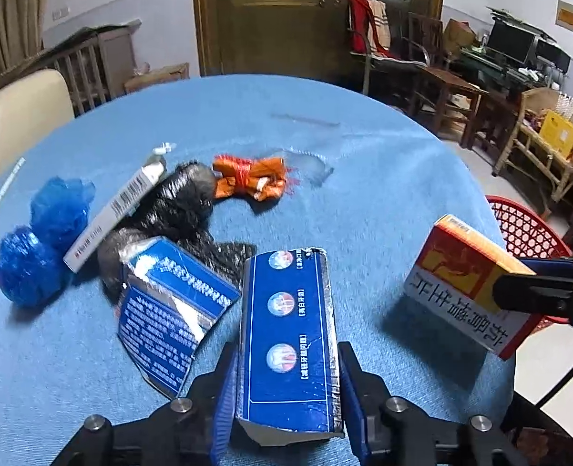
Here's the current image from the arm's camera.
Query: Please tell me the depth of the orange wrapper located at (250,177) as seen from the camera. A rough figure will do.
Result: 26cm.
Query: How far away does the slim white box located at (114,215) sit from the point where this was shot? A rough figure will do.
Result: 17cm.
Query: Where in the image do you see a crumpled blue wrapper, and how far from the camera (in cm)?
Result: (40,248), 16cm
